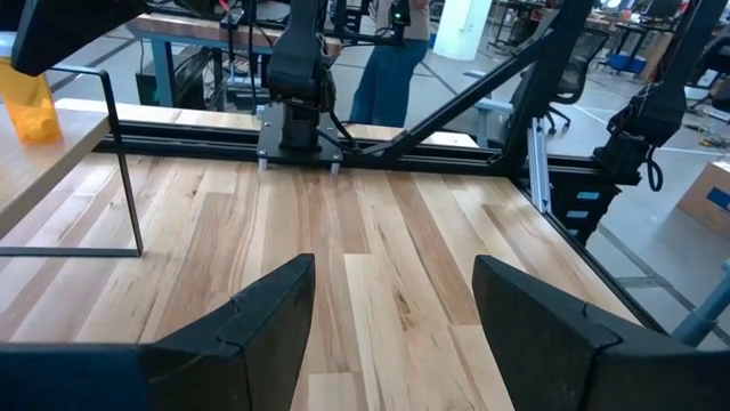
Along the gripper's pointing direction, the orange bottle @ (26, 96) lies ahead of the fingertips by 140 millimeters.
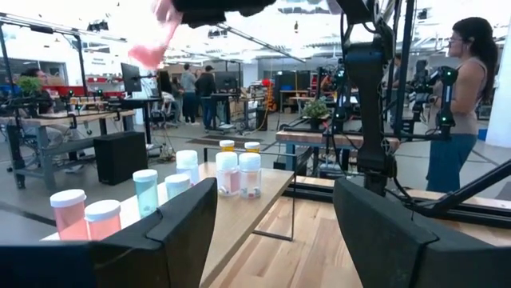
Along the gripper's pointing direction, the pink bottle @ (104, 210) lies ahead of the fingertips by 83 millimeters.
